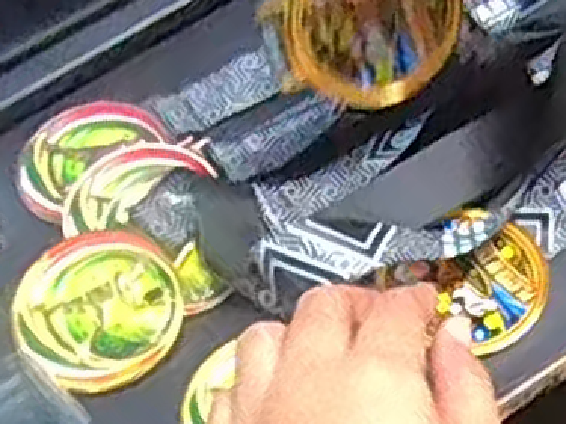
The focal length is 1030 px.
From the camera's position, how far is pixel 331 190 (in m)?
0.42

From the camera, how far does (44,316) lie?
398 mm

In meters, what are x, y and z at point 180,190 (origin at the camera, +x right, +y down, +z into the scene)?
(-0.040, -0.008, 0.415)

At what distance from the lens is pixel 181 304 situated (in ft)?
1.30

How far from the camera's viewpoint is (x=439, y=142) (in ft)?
1.37

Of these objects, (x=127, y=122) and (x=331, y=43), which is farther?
(x=127, y=122)

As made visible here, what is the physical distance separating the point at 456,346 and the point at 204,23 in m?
0.23

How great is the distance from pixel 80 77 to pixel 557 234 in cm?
22.5

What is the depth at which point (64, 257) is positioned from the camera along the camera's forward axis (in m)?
0.41

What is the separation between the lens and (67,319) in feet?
1.30

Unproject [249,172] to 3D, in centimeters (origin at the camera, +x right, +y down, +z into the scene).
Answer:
(-1.3, -1.6, 42.6)

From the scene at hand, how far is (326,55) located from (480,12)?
12.6cm

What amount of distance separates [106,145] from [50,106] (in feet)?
0.14

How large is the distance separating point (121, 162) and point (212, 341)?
8.9cm

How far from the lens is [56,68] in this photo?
47.8 centimetres

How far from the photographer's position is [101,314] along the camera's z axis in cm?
39.5

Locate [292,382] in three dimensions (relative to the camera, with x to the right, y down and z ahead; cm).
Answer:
(0.3, 4.9, 29.3)

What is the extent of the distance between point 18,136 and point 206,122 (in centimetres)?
8.2

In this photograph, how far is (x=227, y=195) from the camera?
1.338ft
